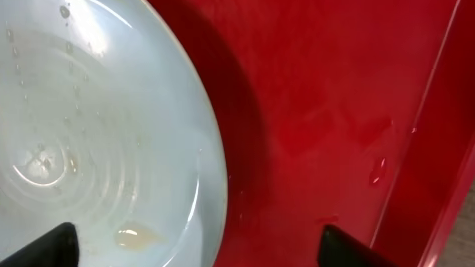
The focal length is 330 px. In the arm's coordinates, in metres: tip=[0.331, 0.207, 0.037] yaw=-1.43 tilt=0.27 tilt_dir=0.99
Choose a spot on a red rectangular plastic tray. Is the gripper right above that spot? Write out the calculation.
Red rectangular plastic tray: at (346, 36)
Spot straight below the gripper: (215, 187)
Offset right in the image ≈ 0.043 m
Offset up in the image ≈ 0.057 m
Image right, in the arm's axes = (cos(yaw), sin(yaw)) = (cos(-1.43), sin(-1.43)) = (0.140, -0.990)
Image up, in the arm's axes = (-sin(yaw), cos(yaw)) = (0.990, 0.140)
Move = offset right * image right + offset up * image up = 0.043 * (0.140, -0.990) + 0.057 * (0.990, 0.140) = (0.062, -0.035) m
Goal = tip + move = (0.331, 0.207) + (0.062, -0.035) = (0.393, 0.172) m
Length of the move = sqrt(0.062^2 + (-0.035)^2) = 0.071 m
Lined up (within 0.02 m)? 0.071 >= 0.02, so no
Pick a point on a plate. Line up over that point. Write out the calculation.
Plate: at (51, 129)
Spot straight below the gripper: (215, 187)
Offset right in the image ≈ -0.072 m
Offset up in the image ≈ 0.018 m
Image right, in the arm's axes = (cos(yaw), sin(yaw)) = (cos(-1.43), sin(-1.43)) = (0.140, -0.990)
Image up, in the arm's axes = (-sin(yaw), cos(yaw)) = (0.990, 0.140)
Move = offset right * image right + offset up * image up = -0.072 * (0.140, -0.990) + 0.018 * (0.990, 0.140) = (0.008, 0.074) m
Goal = tip + move = (0.331, 0.207) + (0.008, 0.074) = (0.339, 0.281) m
Length of the move = sqrt(0.008^2 + 0.074^2) = 0.074 m
Already lined up (within 0.02 m)? 0.074 >= 0.02, so no
